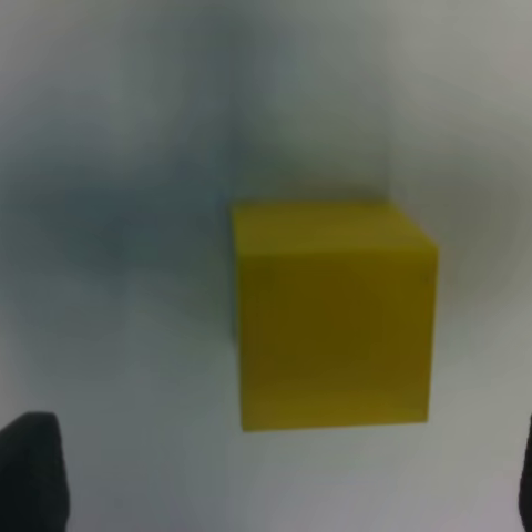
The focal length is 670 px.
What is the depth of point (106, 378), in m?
0.193
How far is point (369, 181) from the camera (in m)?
0.181
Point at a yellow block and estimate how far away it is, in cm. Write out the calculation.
Position in the image: (336, 277)
Opposite edges: (238, 318), (433, 309)
Span in the image = √((433 - 238)² + (318 - 309)²) = 195 px
Physical span ≈ 4.2 cm
Distance from the camera = focal length × physical span / span in the image = 670 × 4.2 / 195 = 14.4 cm
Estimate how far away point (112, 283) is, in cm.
18.5
